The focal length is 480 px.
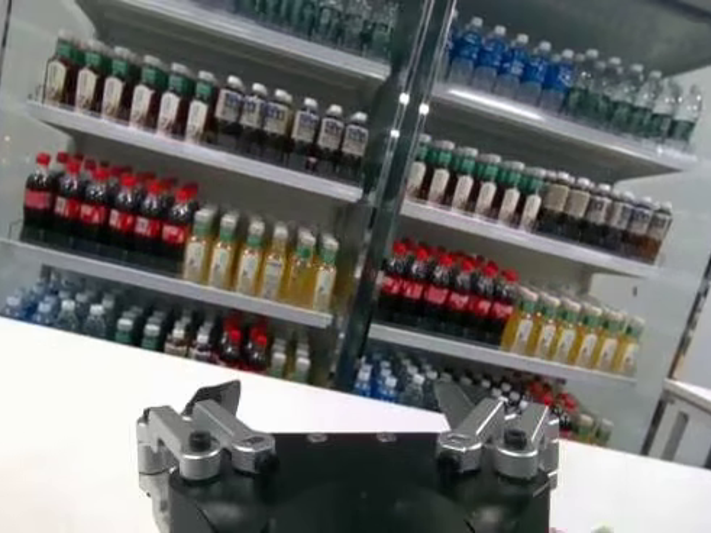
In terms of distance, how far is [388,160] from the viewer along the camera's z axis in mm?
1214

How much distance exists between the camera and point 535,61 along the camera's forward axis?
56.29 inches

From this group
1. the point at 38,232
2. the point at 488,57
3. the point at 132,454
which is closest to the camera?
the point at 132,454

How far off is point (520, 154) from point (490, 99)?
31.9 cm

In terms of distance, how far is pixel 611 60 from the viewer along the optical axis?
4.906 feet

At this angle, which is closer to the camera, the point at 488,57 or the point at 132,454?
the point at 132,454

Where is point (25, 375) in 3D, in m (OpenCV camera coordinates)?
(-0.322, 0.107, 0.435)

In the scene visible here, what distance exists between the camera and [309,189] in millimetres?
1279

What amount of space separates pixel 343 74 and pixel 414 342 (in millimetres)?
785

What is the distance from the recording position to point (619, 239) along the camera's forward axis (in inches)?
60.38

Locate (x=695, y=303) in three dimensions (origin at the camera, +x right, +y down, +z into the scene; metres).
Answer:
(0.966, 0.106, 1.442)

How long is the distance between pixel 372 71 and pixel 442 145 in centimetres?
28.5

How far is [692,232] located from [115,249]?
1.654 metres

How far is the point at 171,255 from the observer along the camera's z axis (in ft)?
4.106

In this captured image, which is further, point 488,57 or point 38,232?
point 488,57

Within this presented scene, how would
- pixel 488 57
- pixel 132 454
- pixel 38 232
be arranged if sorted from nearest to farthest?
pixel 132 454 < pixel 38 232 < pixel 488 57

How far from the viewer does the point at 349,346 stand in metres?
1.258

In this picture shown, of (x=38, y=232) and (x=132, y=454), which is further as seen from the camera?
(x=38, y=232)

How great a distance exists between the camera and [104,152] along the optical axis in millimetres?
1453

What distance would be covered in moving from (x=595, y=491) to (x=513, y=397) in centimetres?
100.9

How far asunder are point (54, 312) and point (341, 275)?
77.2 centimetres

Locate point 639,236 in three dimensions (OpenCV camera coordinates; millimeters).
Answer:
(863, -90, 1538)

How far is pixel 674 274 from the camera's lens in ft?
4.974
